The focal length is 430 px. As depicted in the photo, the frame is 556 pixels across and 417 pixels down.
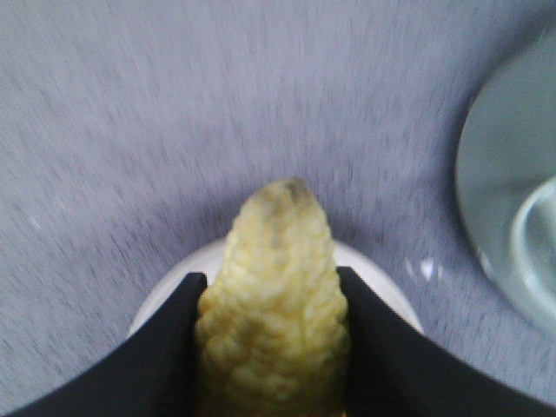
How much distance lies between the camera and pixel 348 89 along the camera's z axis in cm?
33.6

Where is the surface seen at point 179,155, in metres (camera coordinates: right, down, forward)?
(-0.066, -0.026, 0.321)

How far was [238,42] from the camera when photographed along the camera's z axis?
13.45 inches

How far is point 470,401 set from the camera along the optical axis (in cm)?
6.1

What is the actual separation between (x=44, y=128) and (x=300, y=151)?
0.191m

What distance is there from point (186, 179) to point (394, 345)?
9.98 inches

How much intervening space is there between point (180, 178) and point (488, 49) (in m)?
0.261

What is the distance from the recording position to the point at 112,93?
1.082 feet

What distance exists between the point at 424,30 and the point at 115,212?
27.7 cm

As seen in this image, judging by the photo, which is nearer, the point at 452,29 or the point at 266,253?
the point at 266,253

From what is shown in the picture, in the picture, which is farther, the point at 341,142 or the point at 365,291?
the point at 341,142

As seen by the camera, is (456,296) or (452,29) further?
(452,29)

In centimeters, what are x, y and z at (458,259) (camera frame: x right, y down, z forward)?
(13.6, 5.0, 31.3)

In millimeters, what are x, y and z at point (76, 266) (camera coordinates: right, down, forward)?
(-135, 54, 305)

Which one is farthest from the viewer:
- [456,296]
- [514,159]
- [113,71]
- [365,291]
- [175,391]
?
[113,71]

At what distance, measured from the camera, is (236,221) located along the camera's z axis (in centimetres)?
10.4

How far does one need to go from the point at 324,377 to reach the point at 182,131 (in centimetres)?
25.9

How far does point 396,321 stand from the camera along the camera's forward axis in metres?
0.089

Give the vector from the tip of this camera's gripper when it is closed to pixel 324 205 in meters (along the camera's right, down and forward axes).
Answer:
(0.040, -0.019, 0.194)

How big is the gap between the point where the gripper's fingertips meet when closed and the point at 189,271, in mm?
169

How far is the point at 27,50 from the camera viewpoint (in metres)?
0.335

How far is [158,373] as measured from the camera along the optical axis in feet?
0.231

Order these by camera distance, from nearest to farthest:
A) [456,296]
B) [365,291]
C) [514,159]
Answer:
1. [365,291]
2. [514,159]
3. [456,296]

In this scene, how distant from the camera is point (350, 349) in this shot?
9.6 cm

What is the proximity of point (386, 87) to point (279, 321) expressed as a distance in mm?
285

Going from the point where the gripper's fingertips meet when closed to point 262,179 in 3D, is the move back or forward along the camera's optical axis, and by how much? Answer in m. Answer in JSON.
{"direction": "forward", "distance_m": 0.197}

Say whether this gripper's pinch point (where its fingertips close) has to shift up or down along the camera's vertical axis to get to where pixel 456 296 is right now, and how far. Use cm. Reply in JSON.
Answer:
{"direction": "down", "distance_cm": 4.6}
